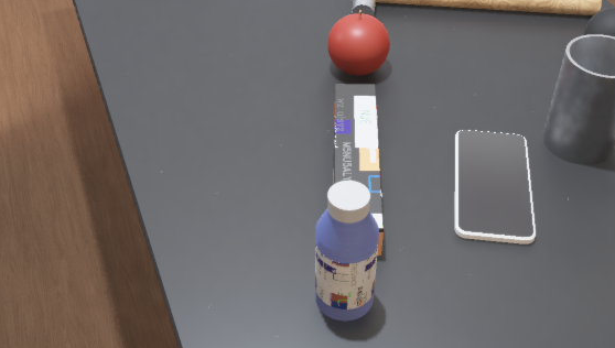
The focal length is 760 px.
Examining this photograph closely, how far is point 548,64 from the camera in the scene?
85.4 centimetres

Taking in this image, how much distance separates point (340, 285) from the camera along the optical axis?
0.567m

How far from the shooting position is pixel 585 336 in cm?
58.4

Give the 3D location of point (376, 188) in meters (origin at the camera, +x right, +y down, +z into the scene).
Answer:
(0.060, 0.013, 0.657)

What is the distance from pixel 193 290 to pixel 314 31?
40.3 centimetres

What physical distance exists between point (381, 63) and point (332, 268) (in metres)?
0.330

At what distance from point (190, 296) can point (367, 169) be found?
192mm

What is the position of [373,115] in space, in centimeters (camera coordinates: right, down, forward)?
(6.4, -5.7, 73.3)

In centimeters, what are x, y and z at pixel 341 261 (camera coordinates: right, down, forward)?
(2.4, 6.4, 54.8)

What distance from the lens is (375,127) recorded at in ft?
2.360

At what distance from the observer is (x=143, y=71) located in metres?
0.847

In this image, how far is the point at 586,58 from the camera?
0.726 meters

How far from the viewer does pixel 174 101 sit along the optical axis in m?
0.806

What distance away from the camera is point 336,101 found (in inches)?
29.46

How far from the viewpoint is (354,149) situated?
0.696 m
